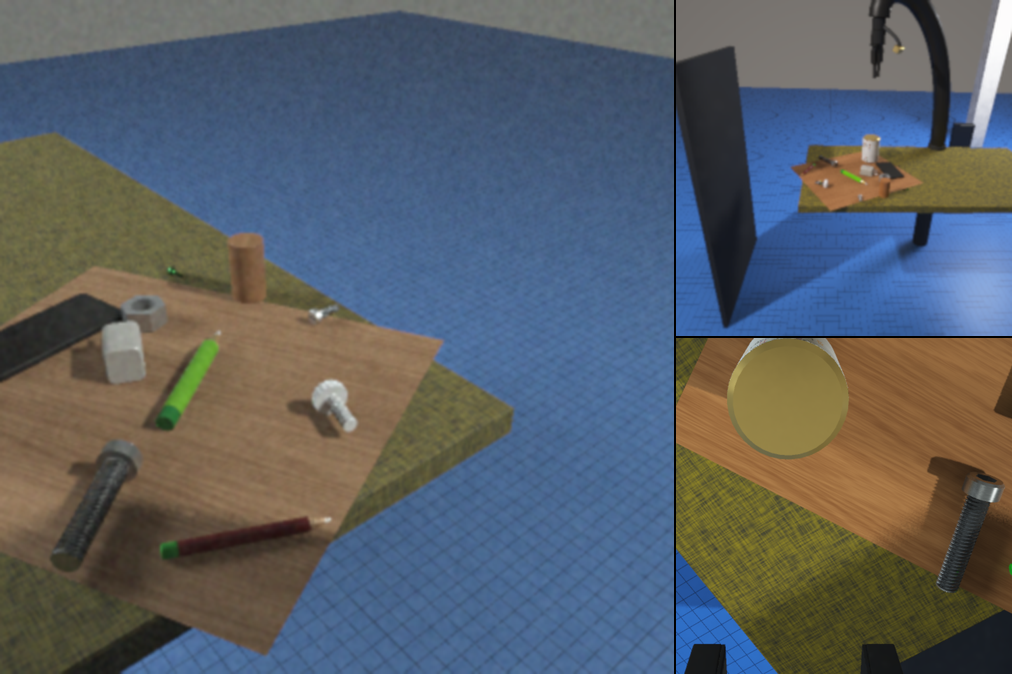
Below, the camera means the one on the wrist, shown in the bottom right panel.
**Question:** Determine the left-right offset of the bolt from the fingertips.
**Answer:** 143 millimetres to the right.

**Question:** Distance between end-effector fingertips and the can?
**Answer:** 253 millimetres.

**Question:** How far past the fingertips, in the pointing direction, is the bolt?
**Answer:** 335 millimetres.

